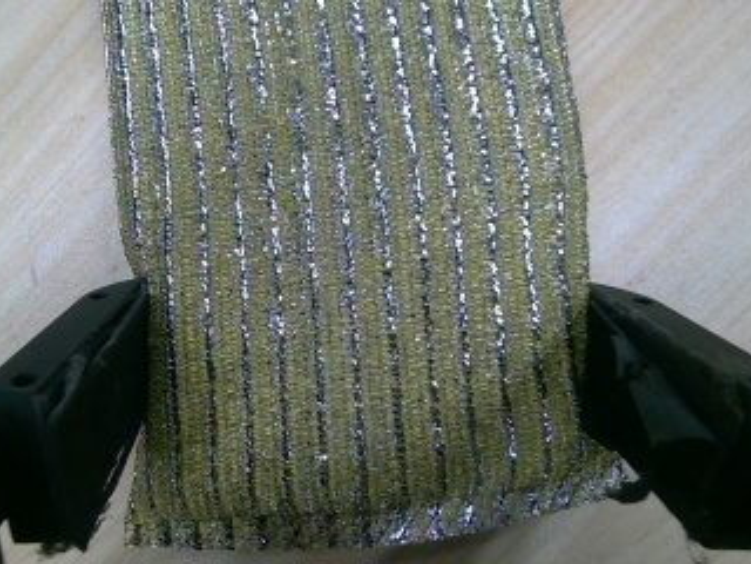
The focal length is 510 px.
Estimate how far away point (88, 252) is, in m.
0.110
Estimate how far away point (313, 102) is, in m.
0.092
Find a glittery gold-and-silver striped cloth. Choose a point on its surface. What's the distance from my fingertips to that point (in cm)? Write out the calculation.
Where the fingertips would meet: at (362, 316), depth ≈ 11.4 cm
Glittery gold-and-silver striped cloth: at (348, 144), depth ≈ 9.1 cm
Forward = object depth - fingertip depth = 9.1 - 11.4 = -2.3 cm
Right of the fingertips ≈ -0.4 cm
Down from the fingertips ≈ -3.2 cm
Total distance = √(forward² + right² + down²) = √((-2.3)² + (-0.4)² + (-3.2)²) = 4.0 cm
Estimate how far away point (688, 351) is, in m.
0.067
